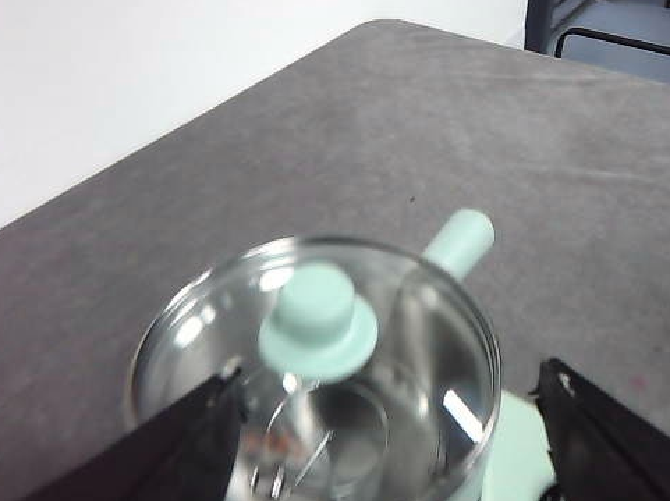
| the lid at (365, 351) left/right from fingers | 1.2 cm to the left |
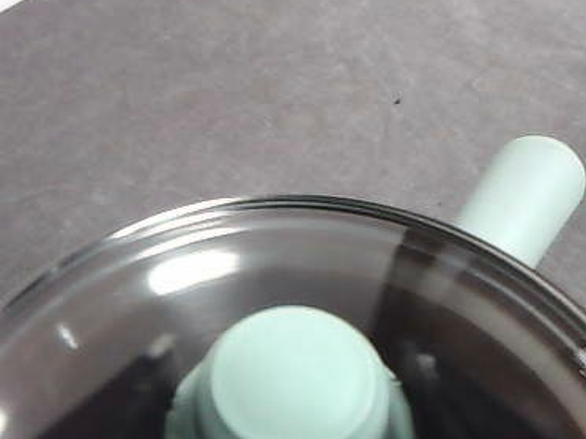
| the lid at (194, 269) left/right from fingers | 2.6 cm to the left |
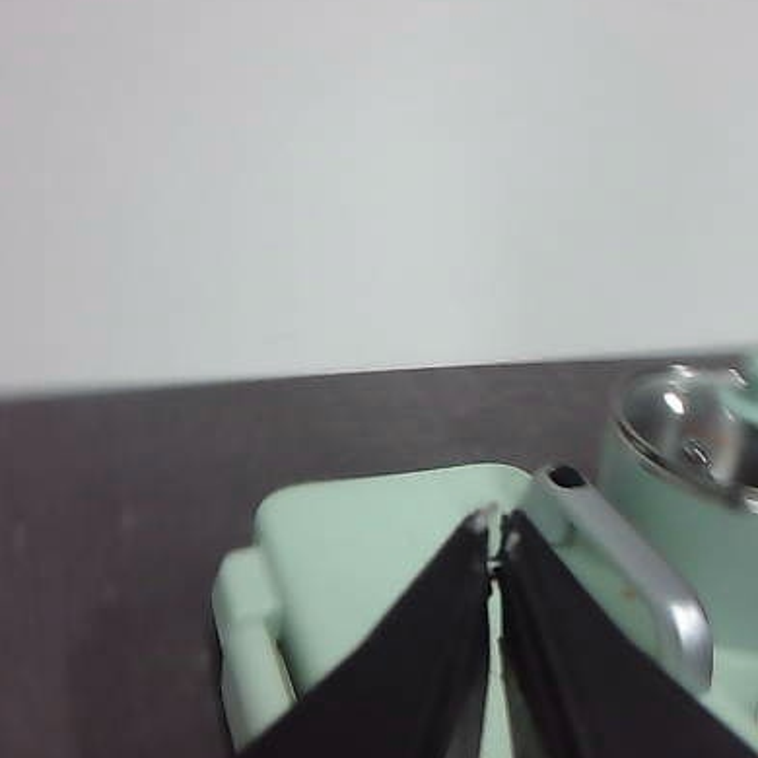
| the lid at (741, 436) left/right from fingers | 13.2 cm to the right |
